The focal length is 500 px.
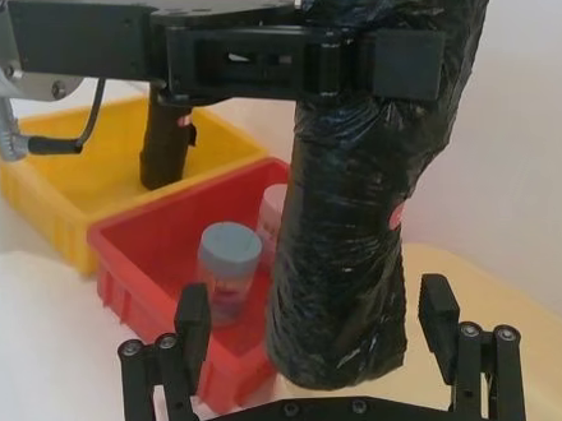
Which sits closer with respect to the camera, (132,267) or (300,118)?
(300,118)

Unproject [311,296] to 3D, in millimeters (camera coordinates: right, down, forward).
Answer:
(11, 30, 176)

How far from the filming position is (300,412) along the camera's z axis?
0.377 ft

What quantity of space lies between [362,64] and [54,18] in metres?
0.108

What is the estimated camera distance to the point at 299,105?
161 millimetres

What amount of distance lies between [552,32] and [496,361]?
380 millimetres

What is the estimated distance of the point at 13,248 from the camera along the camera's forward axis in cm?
46.1

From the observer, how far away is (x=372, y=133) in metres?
0.149

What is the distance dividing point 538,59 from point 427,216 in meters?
0.195

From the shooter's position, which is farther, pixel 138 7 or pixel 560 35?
pixel 560 35

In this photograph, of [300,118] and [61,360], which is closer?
[300,118]

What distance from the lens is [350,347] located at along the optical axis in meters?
0.182

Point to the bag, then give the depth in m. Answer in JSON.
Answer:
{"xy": [362, 176], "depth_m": 0.156}

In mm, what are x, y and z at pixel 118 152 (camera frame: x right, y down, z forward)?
(-198, -71, 614)

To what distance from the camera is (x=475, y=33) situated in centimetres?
14.4

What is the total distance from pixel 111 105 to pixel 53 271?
0.216m

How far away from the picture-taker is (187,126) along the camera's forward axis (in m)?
0.540

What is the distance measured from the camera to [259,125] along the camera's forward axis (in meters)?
0.656
